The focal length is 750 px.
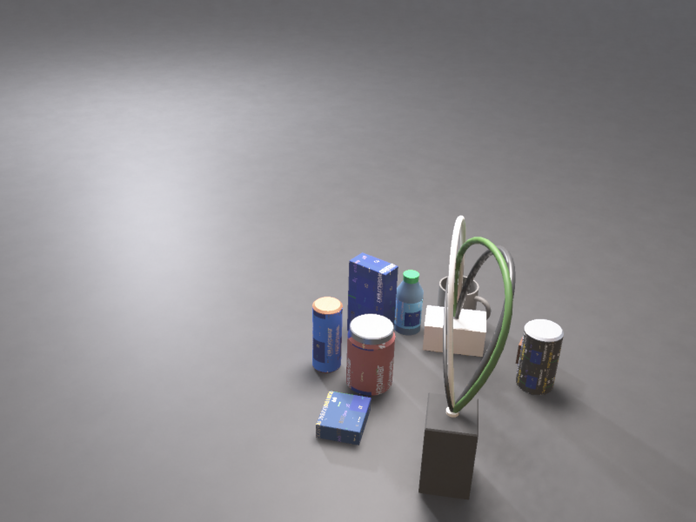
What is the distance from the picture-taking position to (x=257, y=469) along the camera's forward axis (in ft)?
3.750

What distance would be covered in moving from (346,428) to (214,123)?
1604 mm

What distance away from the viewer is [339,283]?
1635 mm

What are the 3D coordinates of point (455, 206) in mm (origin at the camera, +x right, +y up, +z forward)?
(287, 145, 2000)

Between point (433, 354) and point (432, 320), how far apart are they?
65 millimetres

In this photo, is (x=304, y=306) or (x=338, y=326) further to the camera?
(x=304, y=306)

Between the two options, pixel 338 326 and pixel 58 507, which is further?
pixel 338 326

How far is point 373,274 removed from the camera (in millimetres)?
1374

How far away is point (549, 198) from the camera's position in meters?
2.061

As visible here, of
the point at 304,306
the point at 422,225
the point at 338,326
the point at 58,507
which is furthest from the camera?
the point at 422,225

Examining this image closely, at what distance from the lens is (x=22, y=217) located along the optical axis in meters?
1.877

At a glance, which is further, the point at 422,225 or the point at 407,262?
the point at 422,225

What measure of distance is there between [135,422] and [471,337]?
613 millimetres

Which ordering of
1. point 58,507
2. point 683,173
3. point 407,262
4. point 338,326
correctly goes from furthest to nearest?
1. point 683,173
2. point 407,262
3. point 338,326
4. point 58,507

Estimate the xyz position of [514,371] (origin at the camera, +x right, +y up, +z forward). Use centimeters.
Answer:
(30.6, -20.4, 137.3)

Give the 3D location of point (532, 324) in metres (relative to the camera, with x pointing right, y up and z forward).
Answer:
(0.319, -0.110, 1.291)

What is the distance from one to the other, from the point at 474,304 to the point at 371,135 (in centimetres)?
112.6

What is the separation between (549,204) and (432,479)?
1.129 meters

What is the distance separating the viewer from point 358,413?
121.9cm

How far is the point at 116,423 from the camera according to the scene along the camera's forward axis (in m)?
1.225

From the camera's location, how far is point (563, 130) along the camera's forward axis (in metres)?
2.565

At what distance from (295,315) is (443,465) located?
53.9 cm

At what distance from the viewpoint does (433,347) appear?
55.74 inches
